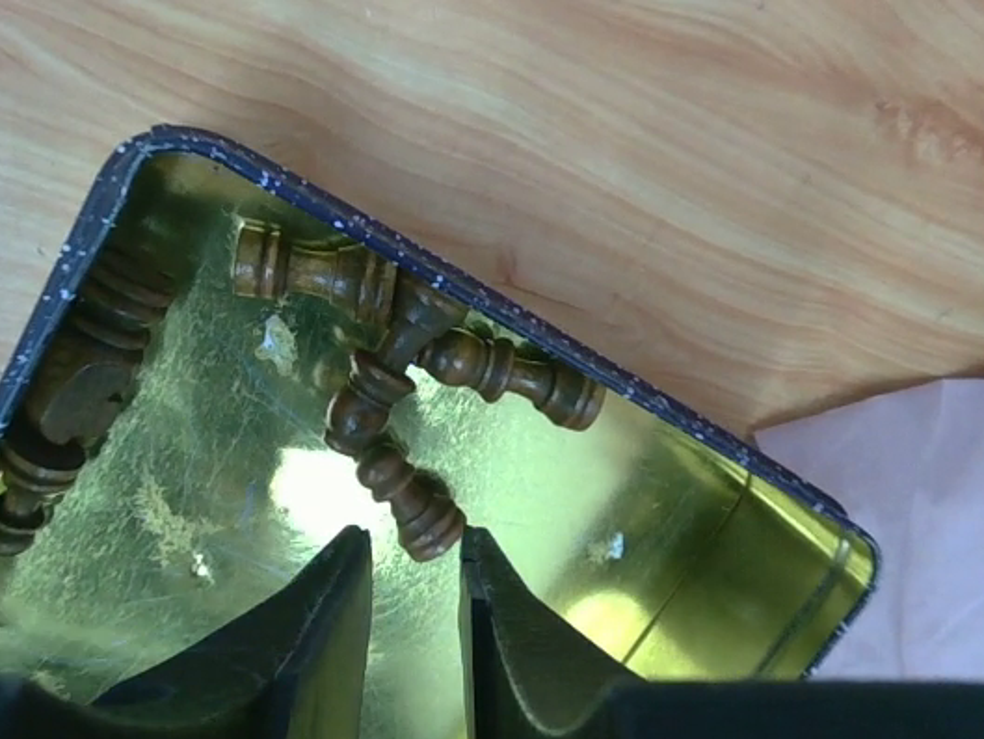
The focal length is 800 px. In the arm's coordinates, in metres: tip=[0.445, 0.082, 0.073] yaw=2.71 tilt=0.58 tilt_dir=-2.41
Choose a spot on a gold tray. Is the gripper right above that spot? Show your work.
Gold tray: pixel (702, 563)
Where the gripper would land: (383, 480)
Gap right in the picture ≈ 0.088 m
Gap up in the picture ≈ -0.036 m
Picture right, in the arm's axes = (cos(yaw), sin(yaw)) = (cos(2.71), sin(2.71)) = (-0.908, 0.418)
Picture up, in the arm's axes = (-sin(yaw), cos(yaw)) = (-0.418, -0.908)
Move = gap right × picture right + gap up × picture up = 0.088 × (-0.908, 0.418) + (-0.036) × (-0.418, -0.908) = (-0.065, 0.069) m
New position = tip + move = (0.445, 0.082) + (-0.065, 0.069) = (0.380, 0.151) m
Length of the move = √((-0.065)² + 0.069²) = 0.095 m
Lined up (within 0.02 m)? 0.095 ≥ 0.02, so no
